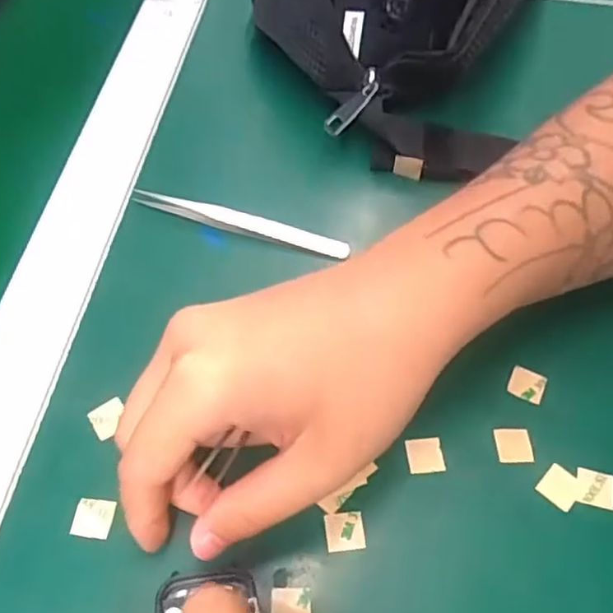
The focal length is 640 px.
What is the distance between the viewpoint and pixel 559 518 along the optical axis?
26.0 cm

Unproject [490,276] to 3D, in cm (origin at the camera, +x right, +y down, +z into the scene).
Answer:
(6.6, -1.0, 22.9)

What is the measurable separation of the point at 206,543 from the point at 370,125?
0.804ft

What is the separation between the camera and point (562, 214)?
0.819 feet

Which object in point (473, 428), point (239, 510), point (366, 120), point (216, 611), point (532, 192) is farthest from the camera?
point (366, 120)

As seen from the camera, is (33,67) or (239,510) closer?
(239,510)

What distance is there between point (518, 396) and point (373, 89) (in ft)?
0.61

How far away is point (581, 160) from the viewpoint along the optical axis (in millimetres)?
262

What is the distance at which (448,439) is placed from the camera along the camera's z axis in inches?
10.90

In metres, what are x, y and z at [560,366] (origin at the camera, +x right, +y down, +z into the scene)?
(0.119, 0.028, 0.297)

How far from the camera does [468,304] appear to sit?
22.5cm

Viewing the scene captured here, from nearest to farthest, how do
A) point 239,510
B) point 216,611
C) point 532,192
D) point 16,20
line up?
point 216,611 < point 239,510 < point 532,192 < point 16,20

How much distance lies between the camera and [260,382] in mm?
198

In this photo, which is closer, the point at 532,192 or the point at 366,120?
the point at 532,192

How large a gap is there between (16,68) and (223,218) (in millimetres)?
513

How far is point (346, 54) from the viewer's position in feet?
1.16

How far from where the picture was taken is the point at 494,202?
248 mm

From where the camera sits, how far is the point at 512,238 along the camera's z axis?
238 millimetres

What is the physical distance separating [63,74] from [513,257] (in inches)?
25.29

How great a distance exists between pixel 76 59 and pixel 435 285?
2.039 feet

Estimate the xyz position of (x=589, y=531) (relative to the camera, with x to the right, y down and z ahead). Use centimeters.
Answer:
(11.7, 9.3, 25.7)

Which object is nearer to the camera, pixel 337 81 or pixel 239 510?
pixel 239 510
